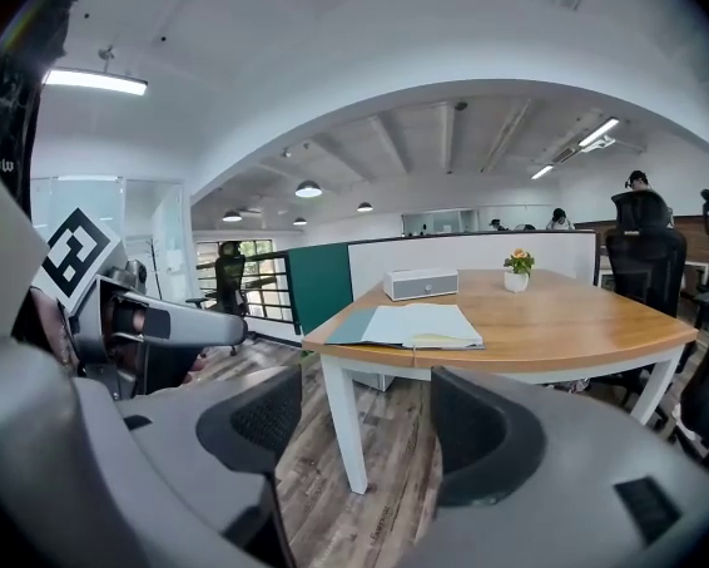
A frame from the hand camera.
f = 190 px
Input: Depth estimate for the spot at pixel (467, 149), please. Roughly is fine. Spell it out.
Output: three hundred eighty-five centimetres
Input: Compare the depth of the spot at pixel (353, 139) and the spot at pixel (481, 194); which is closer to the camera?
Output: the spot at pixel (353, 139)
Input: Under 25 centimetres from the camera, the spot at pixel (511, 260)? (Y/N)
Output: N
Input: Let me check the distance from the spot at pixel (481, 194) to the spot at pixel (501, 127). Roughly is fine. Spell it out.
Output: two hundred six centimetres
Input: What's the depth of the spot at pixel (501, 127) in this frame? Roughly is fine. Spell it out.
Output: two hundred sixty-six centimetres
Input: Can you tell me whether the spot at pixel (464, 227) or the spot at pixel (424, 344) is closer to the camera?
Output: the spot at pixel (424, 344)
Input: Using depth, how far is the spot at pixel (511, 260) from the spot at pixel (424, 344)? Roughly is fine. Spell it out.
Output: fifty-three centimetres
